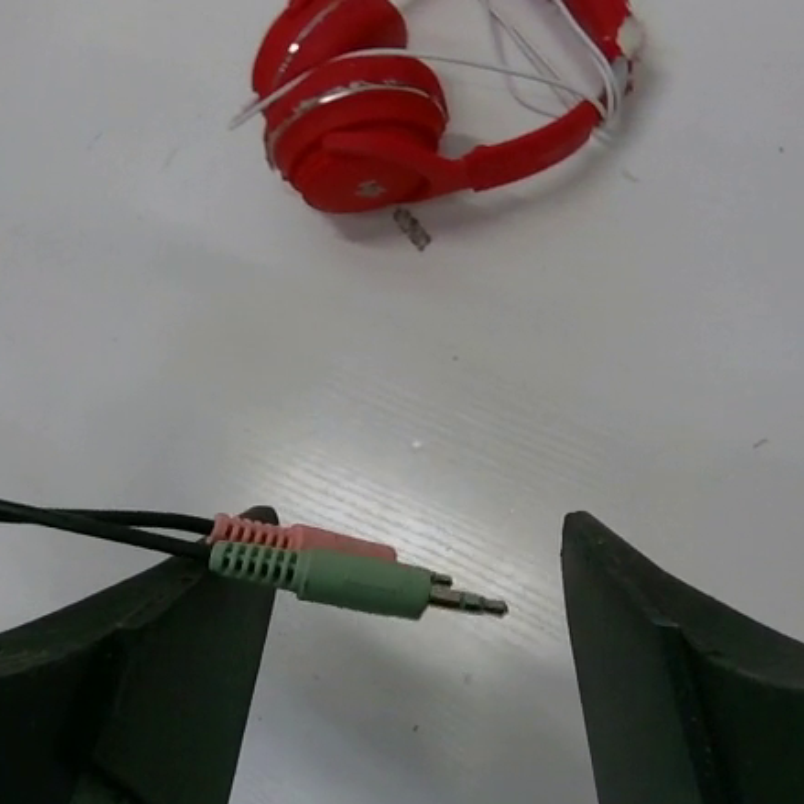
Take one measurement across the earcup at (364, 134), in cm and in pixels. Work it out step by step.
Physical size ≈ 8.5 cm
Opposite edges: (266, 134), (442, 134)
Size in pixels = 442 - 266 = 176 px
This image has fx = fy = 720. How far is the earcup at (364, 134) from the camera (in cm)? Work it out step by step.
Depth = focal length × physical size / size in pixels = 720 × 8.5 / 176 = 34.8 cm
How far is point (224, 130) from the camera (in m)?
0.438
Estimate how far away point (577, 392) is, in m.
0.334
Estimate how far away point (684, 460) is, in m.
0.313
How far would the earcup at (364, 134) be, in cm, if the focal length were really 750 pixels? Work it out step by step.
Depth = focal length × physical size / size in pixels = 750 × 8.5 / 176 = 36.2 cm
